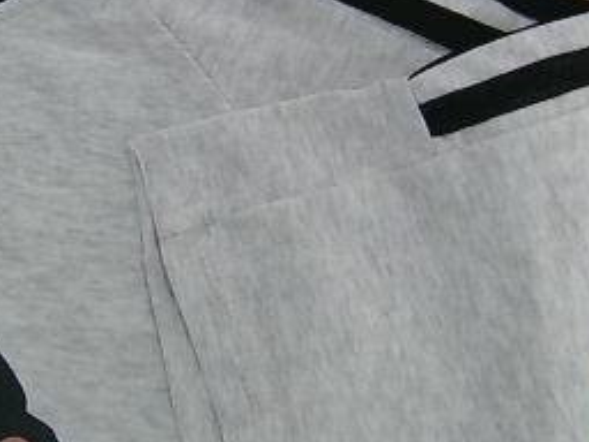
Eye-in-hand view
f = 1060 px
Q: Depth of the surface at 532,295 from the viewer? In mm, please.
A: 322 mm
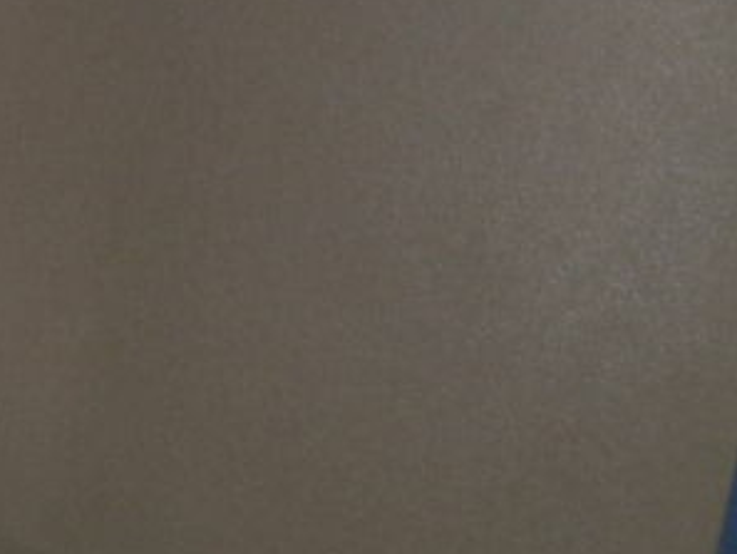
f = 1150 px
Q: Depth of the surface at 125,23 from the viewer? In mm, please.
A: 199 mm
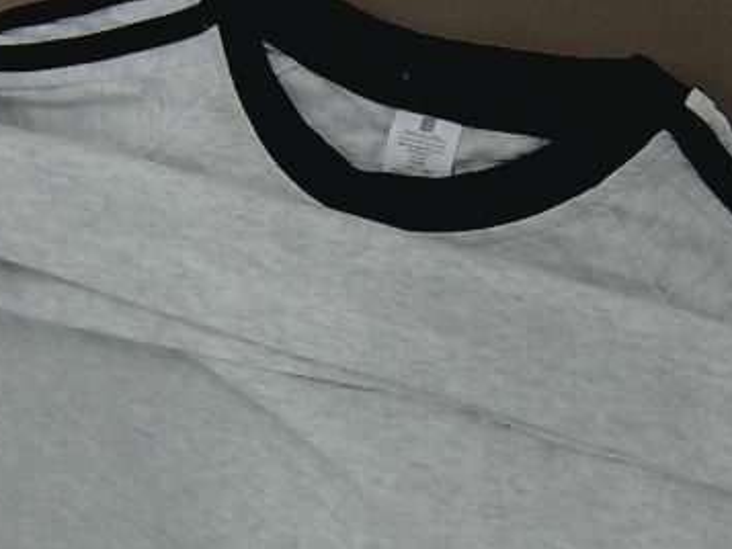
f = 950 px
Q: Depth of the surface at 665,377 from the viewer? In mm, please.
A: 299 mm
